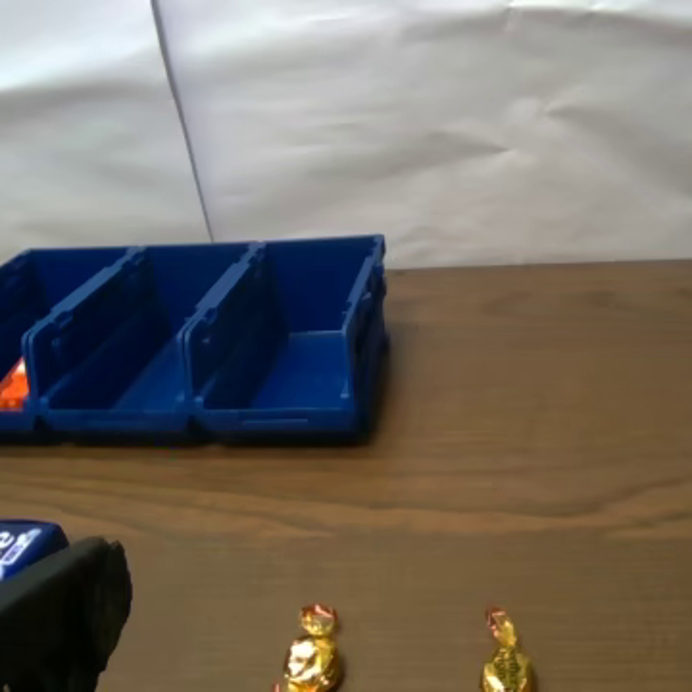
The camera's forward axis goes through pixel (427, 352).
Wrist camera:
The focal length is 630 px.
xyz of the blue pack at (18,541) relative to the camera, in centimetres, axes x right, y up, z forward.
Answer:
(-19.6, -9.1, 30.0)
Determine the vector, in centimetres, from the camera's origin to the gold-wrapped candy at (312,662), with components along x right, y up, z forward.
Answer:
(-4.5, -12.2, 24.7)
